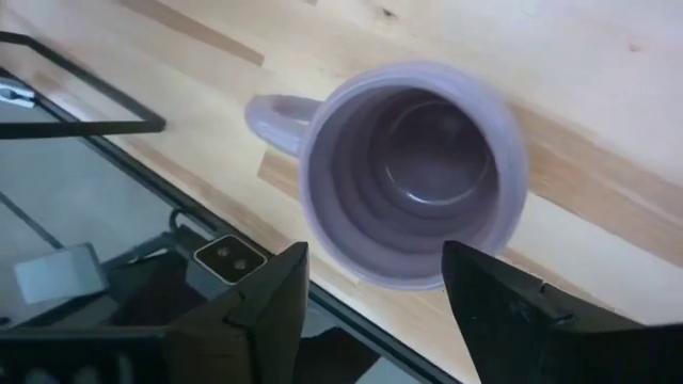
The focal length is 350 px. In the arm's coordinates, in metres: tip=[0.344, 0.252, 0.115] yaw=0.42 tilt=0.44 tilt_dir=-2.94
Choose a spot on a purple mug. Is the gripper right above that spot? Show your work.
Purple mug: pixel (411, 170)
Going straight down, the gripper lands at: (439, 179)
Gap right in the picture ≈ -0.017 m
Gap up in the picture ≈ 0.006 m
Picture right, in the arm's axes = (cos(yaw), sin(yaw)) = (cos(0.42), sin(0.42)) = (0.913, 0.408)
Picture up, in the arm's axes = (-sin(yaw), cos(yaw)) = (-0.408, 0.913)
Move = gap right × picture right + gap up × picture up = -0.017 × (0.913, 0.408) + 0.006 × (-0.408, 0.913) = (-0.018, -0.001) m
New position = tip + move = (0.344, 0.252) + (-0.018, -0.001) = (0.326, 0.251) m
Distance to move = √((-0.018)² + (-0.001)²) = 0.018 m
Lined up (within 0.02 m)? 0.018 < 0.02, so yes
